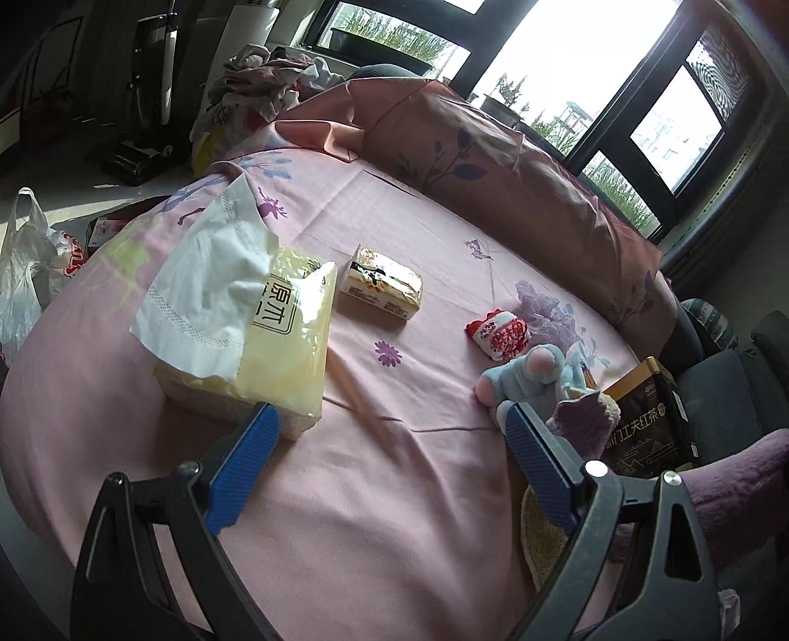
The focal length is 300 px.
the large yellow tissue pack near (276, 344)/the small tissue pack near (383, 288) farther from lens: small tissue pack
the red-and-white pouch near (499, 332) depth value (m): 0.301
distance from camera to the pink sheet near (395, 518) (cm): 16.6
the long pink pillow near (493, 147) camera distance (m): 0.510
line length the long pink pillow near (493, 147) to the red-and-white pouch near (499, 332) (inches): 16.8
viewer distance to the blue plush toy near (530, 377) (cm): 22.6
